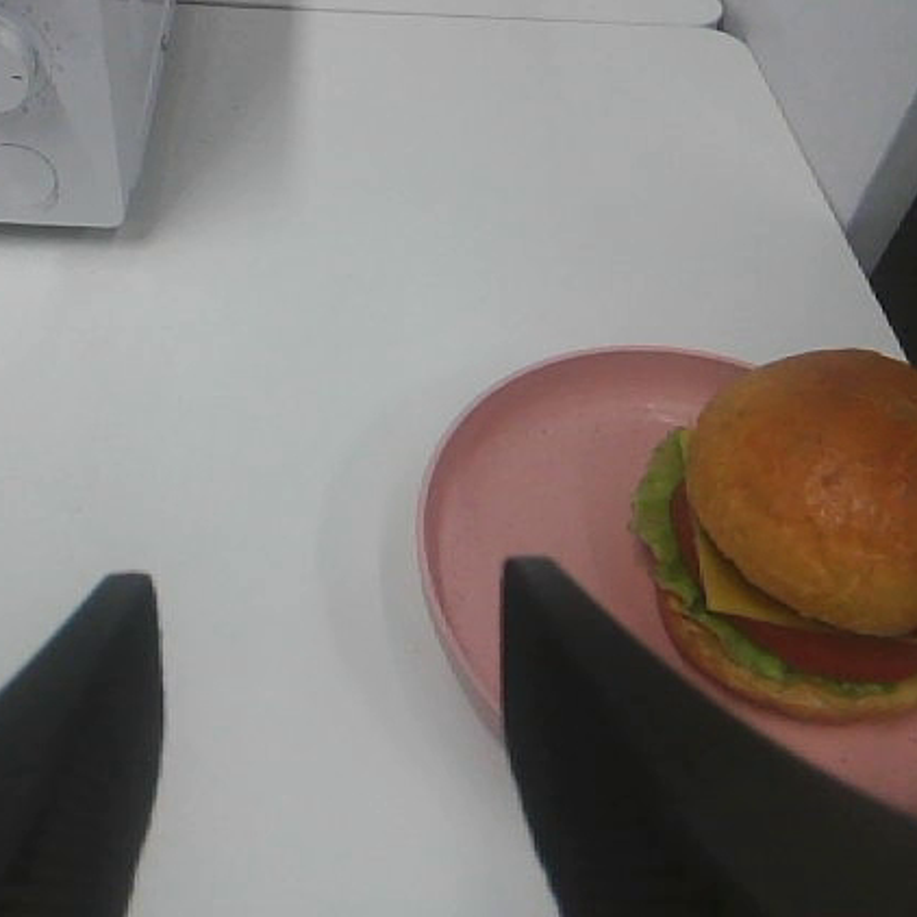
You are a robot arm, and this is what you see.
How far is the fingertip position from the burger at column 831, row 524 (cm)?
Close to 25.1 centimeters.
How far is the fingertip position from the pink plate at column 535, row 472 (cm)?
Close to 32.6 centimeters.
